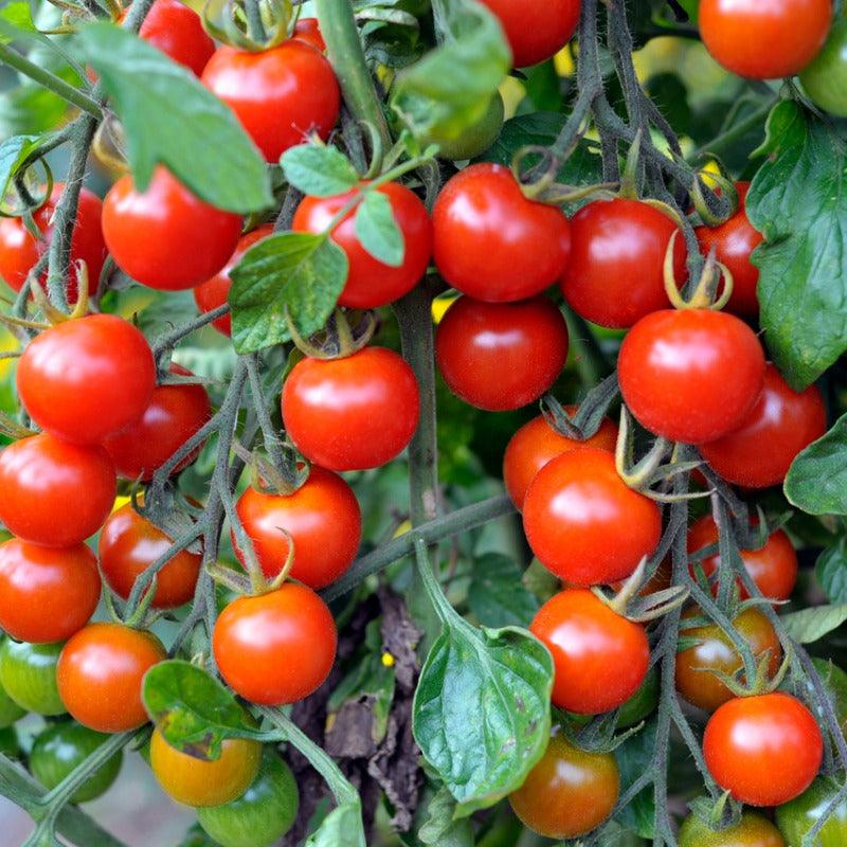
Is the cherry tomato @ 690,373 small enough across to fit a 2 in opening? yep
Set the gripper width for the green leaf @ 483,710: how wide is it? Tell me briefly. For the green leaf @ 483,710, the width is 1.1 in.
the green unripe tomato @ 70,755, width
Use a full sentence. The true width of the green unripe tomato @ 70,755 is 0.9 in.
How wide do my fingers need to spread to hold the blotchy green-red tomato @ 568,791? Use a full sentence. The estimated width of the blotchy green-red tomato @ 568,791 is 1.0 in.
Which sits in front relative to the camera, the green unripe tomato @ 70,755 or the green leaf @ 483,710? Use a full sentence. Between the green unripe tomato @ 70,755 and the green leaf @ 483,710, the lens is nearest to the green leaf.
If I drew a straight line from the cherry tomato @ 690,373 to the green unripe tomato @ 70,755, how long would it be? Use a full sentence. The direct distance between the cherry tomato @ 690,373 and the green unripe tomato @ 70,755 works out to 7.6 in.
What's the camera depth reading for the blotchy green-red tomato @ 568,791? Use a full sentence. The distance from the camera to the blotchy green-red tomato @ 568,791 is 14.5 in.
